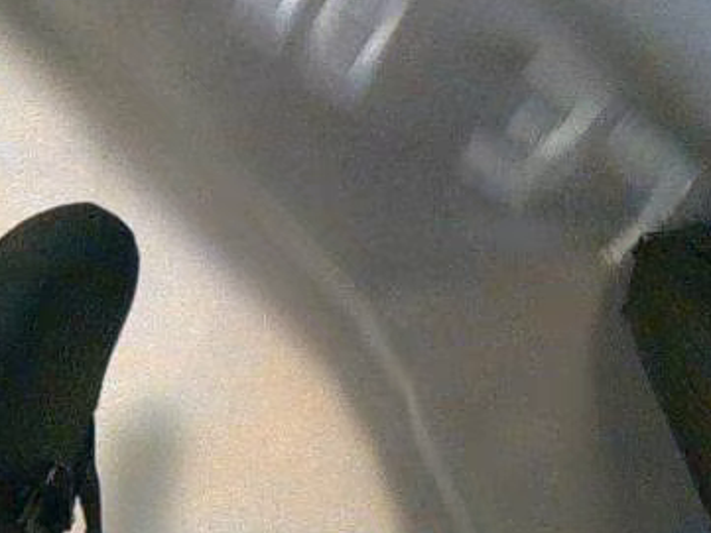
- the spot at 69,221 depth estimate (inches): 4
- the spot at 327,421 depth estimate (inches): 8
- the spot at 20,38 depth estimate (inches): 10
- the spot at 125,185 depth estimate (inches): 8
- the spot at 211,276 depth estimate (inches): 8
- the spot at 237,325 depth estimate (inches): 8
